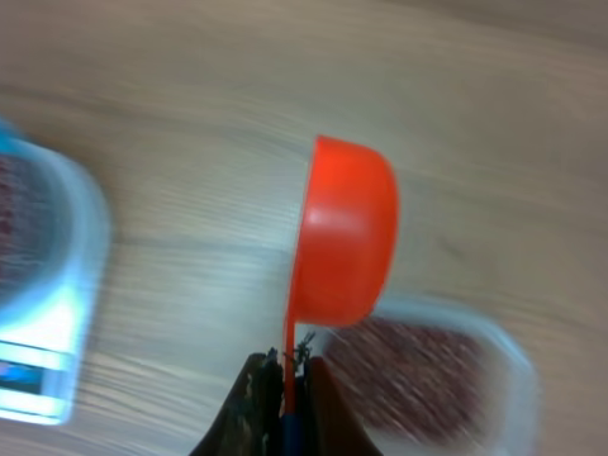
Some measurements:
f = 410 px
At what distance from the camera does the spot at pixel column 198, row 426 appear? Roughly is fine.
roughly 34 centimeters
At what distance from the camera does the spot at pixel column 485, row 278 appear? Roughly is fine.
roughly 36 centimeters
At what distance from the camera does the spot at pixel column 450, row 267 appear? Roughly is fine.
roughly 36 centimeters
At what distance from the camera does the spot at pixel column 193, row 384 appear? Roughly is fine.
roughly 35 centimeters
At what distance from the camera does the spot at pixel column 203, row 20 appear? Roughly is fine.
roughly 38 centimeters
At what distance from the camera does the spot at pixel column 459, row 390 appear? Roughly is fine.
roughly 32 centimeters
